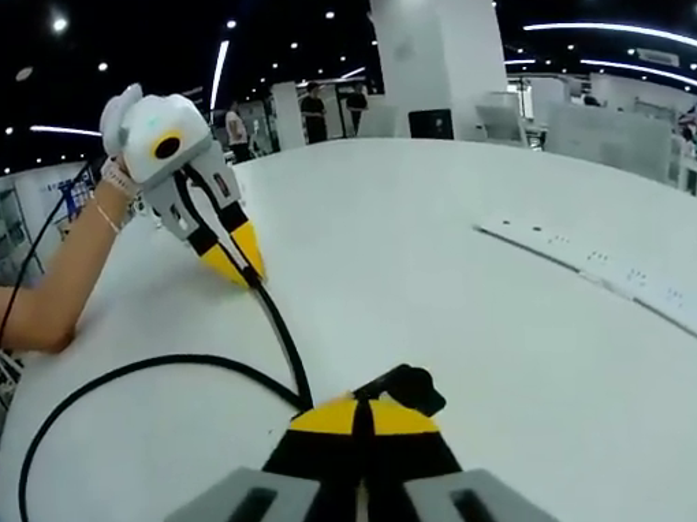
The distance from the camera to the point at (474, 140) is 257.7 cm.
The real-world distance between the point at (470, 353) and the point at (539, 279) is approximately 9.5 cm.
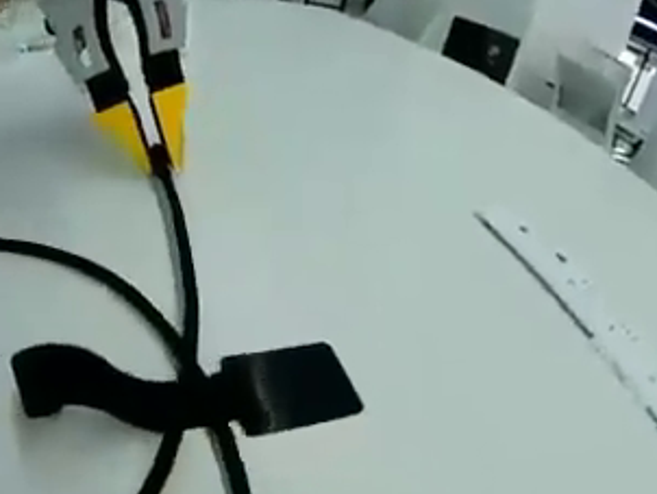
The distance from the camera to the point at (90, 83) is 22.4 cm.
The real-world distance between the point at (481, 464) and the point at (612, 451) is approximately 7.7 cm.
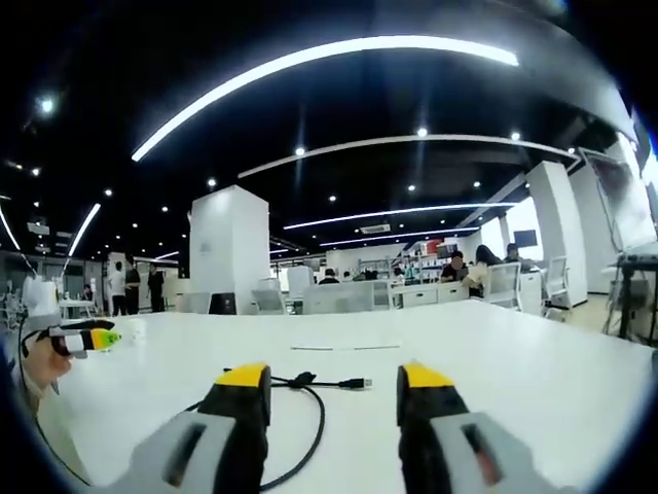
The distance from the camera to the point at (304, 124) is 236.5 cm.
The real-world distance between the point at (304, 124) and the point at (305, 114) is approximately 17.8 cm.
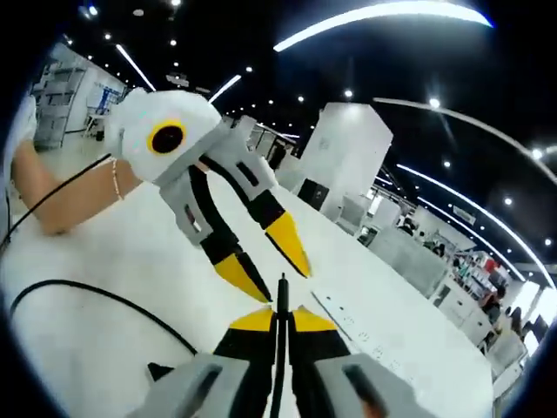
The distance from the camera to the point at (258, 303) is 25.1 cm.
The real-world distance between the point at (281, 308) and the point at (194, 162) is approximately 13.1 cm.
